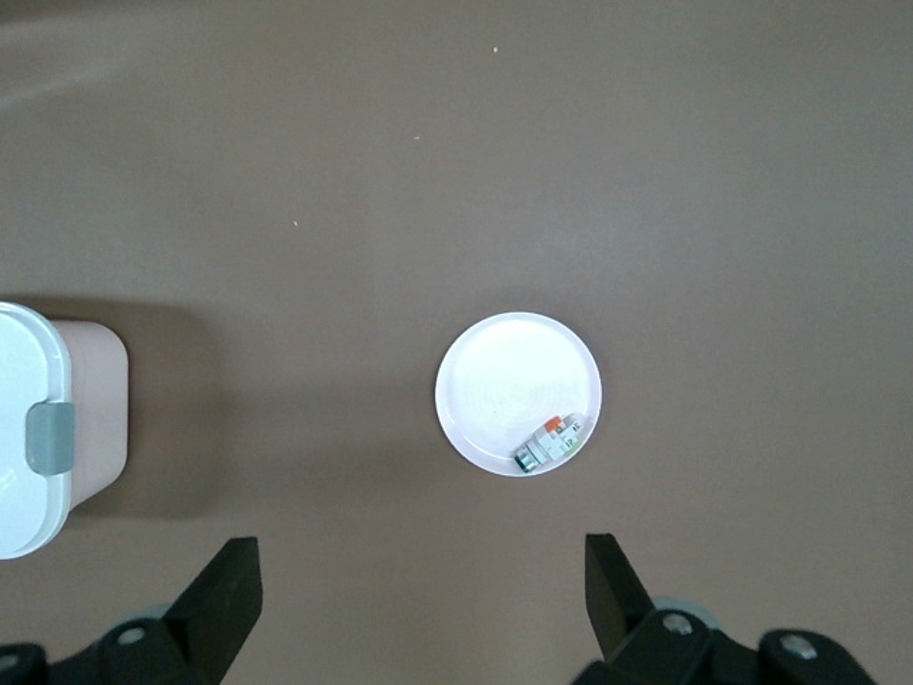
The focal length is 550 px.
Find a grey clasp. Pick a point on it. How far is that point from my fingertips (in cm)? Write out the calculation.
Where the fingertips would meet: pixel (423, 545), depth ≈ 16.4 cm
Grey clasp: pixel (53, 434), depth ≈ 49.3 cm
Forward = object depth - fingertip depth = 49.3 - 16.4 = 32.9 cm
Right of the fingertips ≈ -35.5 cm
Down from the fingertips ≈ 2.1 cm
Straight-line distance = sqrt(forward^2 + right^2 + down^2) = sqrt(32.9^2 + (-35.5)^2 + 2.1^2) = 48.4 cm
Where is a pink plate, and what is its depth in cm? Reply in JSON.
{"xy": [492, 380], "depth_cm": 62.3}
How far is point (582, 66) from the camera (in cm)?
60.1
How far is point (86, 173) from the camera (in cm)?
63.1
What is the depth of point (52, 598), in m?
0.670
